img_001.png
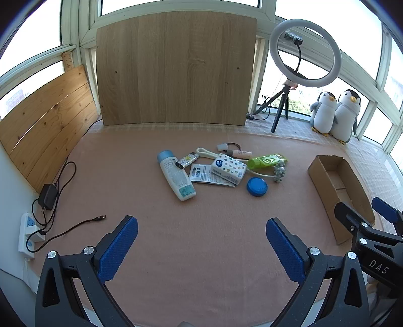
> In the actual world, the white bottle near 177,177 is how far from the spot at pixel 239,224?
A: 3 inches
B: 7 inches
B
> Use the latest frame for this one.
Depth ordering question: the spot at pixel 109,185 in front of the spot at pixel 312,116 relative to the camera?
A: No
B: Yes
B
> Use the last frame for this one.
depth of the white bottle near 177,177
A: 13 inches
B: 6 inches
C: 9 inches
A
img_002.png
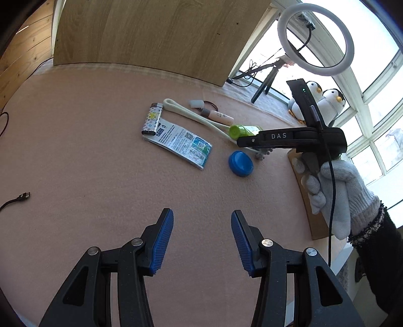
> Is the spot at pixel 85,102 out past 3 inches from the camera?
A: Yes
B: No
A
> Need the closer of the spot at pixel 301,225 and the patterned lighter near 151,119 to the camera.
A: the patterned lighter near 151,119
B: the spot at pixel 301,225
A
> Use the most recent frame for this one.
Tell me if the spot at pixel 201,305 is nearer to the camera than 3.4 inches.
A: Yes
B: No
B
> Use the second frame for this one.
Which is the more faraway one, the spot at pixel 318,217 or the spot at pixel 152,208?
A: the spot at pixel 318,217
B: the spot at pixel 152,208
A
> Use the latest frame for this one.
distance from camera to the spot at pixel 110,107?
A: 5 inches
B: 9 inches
B
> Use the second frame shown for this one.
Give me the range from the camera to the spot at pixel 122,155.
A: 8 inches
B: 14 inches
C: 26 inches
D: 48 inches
A
